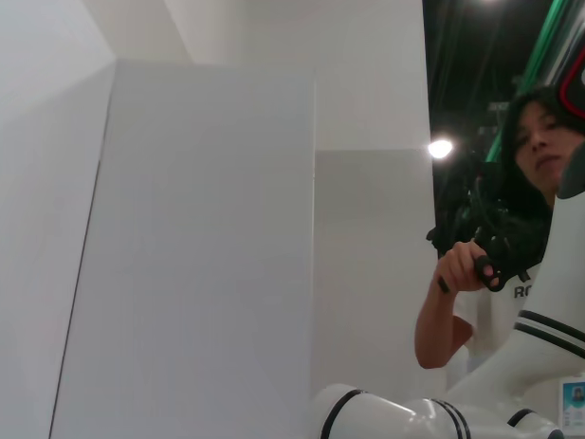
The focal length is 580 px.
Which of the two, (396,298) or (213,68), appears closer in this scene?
(213,68)

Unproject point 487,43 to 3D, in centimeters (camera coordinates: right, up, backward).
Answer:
(166.4, 150.6, -498.4)

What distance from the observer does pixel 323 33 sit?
8.163 ft

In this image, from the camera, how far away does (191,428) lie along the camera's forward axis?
2.827 feet

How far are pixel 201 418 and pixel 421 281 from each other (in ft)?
3.814

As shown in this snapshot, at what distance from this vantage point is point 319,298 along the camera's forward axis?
186.3 centimetres

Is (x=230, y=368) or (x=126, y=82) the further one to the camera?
(x=126, y=82)

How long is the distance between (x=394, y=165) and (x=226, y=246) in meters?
1.258

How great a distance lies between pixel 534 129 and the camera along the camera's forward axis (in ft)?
3.823

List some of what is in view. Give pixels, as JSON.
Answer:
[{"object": "white shirt", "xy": [500, 312]}, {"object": "black handheld controller", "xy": [491, 241]}]

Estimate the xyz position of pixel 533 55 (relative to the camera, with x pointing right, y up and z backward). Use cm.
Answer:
(164.2, 112.1, -399.3)

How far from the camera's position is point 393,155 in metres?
2.152

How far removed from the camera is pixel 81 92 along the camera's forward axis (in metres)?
1.006

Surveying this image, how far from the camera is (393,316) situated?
71.75 inches

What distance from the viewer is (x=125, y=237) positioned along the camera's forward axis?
39.06 inches

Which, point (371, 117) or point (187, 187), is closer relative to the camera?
point (187, 187)

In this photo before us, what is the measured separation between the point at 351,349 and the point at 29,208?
116.5cm

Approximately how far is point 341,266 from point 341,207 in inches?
9.24
